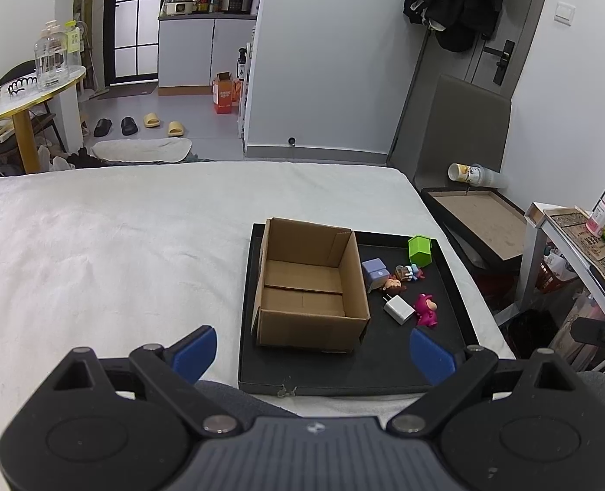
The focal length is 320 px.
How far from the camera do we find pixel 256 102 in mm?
1553

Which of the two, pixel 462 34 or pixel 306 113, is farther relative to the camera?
pixel 306 113

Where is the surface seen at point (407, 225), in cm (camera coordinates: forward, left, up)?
(71.9, -24.2, 4.6)

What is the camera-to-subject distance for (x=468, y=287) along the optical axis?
59.2 cm

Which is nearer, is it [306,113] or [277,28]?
[277,28]

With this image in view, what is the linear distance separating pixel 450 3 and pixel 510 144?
638mm

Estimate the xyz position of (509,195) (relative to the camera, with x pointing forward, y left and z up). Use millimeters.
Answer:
(993, -748, 186)

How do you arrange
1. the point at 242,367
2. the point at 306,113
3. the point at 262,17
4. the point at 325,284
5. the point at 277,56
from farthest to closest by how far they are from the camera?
the point at 306,113 → the point at 277,56 → the point at 262,17 → the point at 325,284 → the point at 242,367

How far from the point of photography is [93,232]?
22.10 inches

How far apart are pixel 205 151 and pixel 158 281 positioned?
1370 mm

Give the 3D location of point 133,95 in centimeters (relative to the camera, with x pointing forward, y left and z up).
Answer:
(225.6, 143.7, 126.6)

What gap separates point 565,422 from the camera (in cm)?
4.5

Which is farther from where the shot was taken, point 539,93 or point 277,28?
point 277,28

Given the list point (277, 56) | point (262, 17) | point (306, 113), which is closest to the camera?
point (262, 17)

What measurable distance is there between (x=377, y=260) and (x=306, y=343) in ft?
0.696

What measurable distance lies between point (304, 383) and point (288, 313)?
0.109 m

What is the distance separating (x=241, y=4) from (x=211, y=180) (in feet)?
7.413

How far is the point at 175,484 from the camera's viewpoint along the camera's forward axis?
0.130 ft

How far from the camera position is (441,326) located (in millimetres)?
515

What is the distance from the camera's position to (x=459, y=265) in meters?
0.636

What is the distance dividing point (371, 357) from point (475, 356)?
1.301 feet

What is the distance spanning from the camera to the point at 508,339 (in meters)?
0.779

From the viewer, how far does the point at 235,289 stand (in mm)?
513
